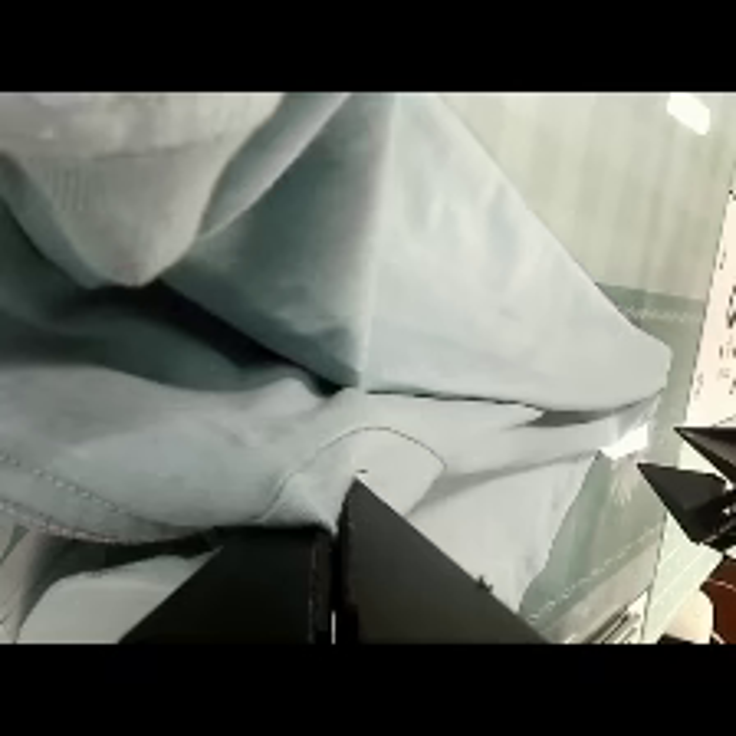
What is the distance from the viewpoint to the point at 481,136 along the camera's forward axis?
37.4 centimetres

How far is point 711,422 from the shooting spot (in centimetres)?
92.1

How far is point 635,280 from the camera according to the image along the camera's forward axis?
60.0cm

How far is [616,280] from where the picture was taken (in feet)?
1.853

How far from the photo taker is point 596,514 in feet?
2.120

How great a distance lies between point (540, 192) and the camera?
1.437ft

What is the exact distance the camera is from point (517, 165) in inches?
16.13

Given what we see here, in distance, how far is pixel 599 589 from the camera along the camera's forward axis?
2.280 ft

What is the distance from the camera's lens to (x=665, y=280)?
66.1cm
